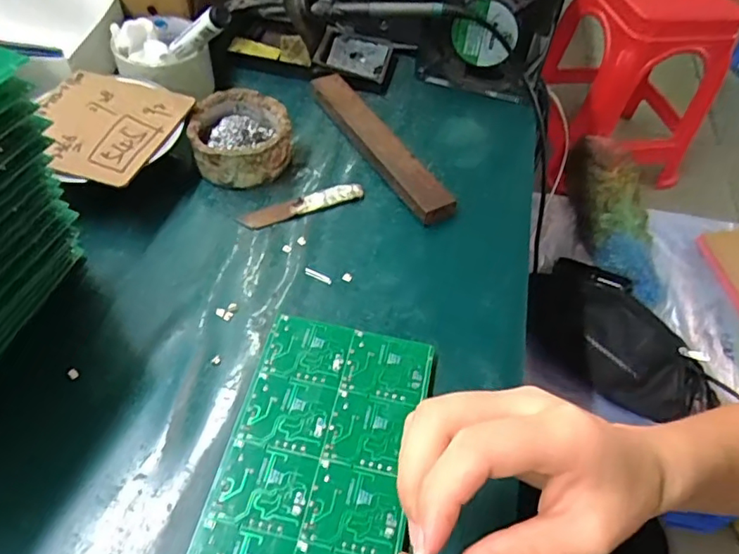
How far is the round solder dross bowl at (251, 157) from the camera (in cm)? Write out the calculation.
Opposite edges: (186, 136), (292, 136)
Real size: about 8.8 cm
Size in the image = 292 - 186 = 106 px
Focal length: about 560 px
Depth = focal length * real size / size in the image = 560 * 8.8 / 106 = 46.5 cm
